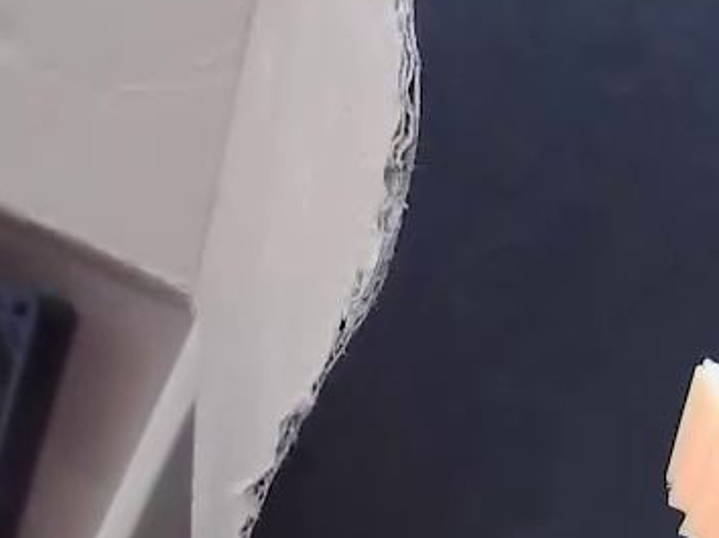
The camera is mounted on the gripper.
Prompt: Please estimate how far the point at (x=713, y=506) lies from the point at (x=98, y=279). Use centimeters. Round it. Number only.
Response: 20

Prompt: distance the point at (x=386, y=372) and the point at (x=504, y=443)
Use centimeters. Round it. Number only.
Response: 4

Prompt: distance from camera to the point at (x=415, y=309) (centimeters)? Round it. Number only.
Response: 29

